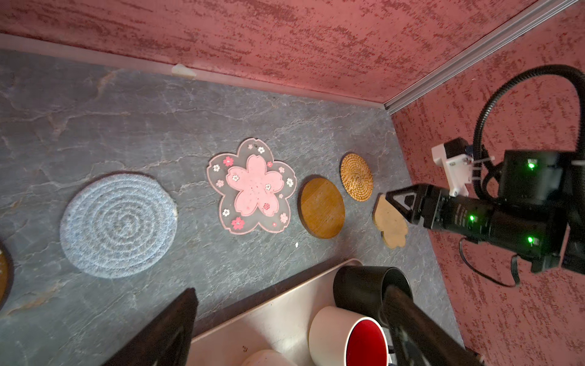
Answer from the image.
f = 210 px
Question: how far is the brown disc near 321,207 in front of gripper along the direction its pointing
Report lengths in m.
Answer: 0.264

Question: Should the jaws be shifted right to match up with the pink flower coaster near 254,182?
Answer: nope

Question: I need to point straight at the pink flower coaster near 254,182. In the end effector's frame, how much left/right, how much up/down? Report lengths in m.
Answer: left by 0.058, down by 0.066

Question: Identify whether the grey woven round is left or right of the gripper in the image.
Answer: left

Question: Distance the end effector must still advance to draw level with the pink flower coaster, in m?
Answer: 0.240

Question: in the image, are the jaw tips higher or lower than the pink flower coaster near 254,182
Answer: lower

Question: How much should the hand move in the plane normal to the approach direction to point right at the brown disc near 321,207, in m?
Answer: right by 0.060, down by 0.129

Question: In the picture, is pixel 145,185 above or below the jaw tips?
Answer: above

